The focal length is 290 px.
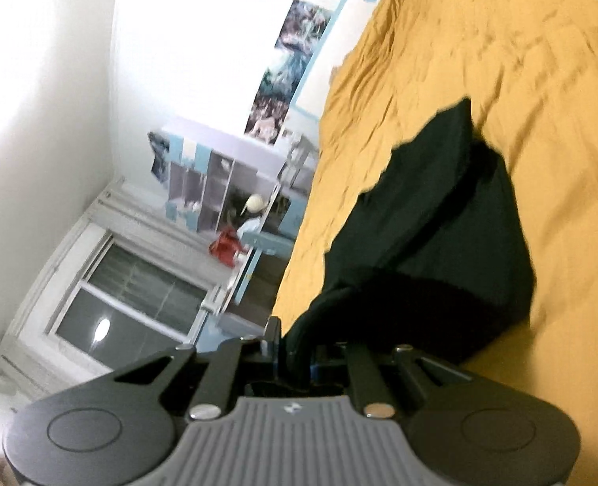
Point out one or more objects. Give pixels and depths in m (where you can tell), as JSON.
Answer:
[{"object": "window", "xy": [131, 299]}, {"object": "bedspread", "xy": [495, 49], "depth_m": 0.355}]

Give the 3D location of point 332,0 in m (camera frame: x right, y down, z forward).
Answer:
(0.211, -1.545, 1.429)

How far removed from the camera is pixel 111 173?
10.230 feet

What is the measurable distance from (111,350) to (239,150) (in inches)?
92.06

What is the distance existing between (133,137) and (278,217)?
180.3 cm

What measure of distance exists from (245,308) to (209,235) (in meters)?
0.95

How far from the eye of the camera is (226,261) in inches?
112.77

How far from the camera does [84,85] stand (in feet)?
6.11

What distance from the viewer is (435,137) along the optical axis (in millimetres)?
493

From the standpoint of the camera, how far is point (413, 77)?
32.51 inches

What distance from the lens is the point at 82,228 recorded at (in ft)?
9.09

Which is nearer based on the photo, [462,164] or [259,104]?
[462,164]

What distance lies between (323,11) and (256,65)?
666 millimetres

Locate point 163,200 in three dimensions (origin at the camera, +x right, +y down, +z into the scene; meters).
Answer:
(-1.547, -0.499, 3.167)

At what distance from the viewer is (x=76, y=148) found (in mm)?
2239

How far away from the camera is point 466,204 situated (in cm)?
34.0

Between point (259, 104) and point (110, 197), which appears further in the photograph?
point (110, 197)

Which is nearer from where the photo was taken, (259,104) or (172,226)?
(259,104)
